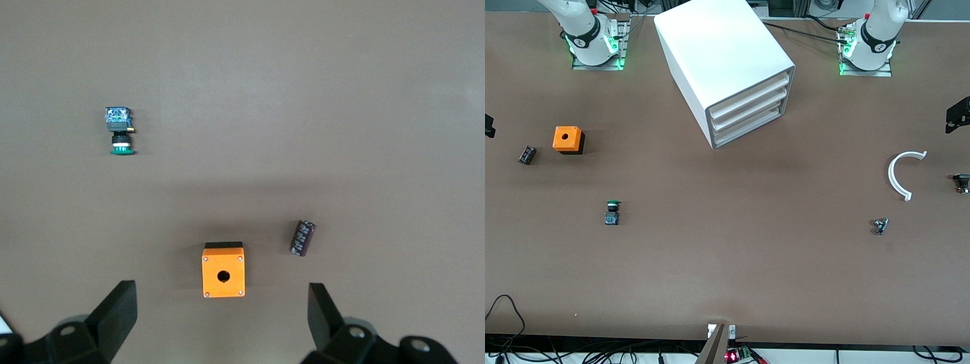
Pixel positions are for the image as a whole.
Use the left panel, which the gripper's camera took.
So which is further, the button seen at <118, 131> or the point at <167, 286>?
point at <167, 286>
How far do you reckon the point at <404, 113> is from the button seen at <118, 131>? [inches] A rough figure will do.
20
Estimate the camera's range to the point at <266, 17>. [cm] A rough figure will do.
49
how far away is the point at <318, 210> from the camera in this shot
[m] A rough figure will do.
0.56
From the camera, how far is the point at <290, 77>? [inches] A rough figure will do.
20
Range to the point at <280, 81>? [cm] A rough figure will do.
51
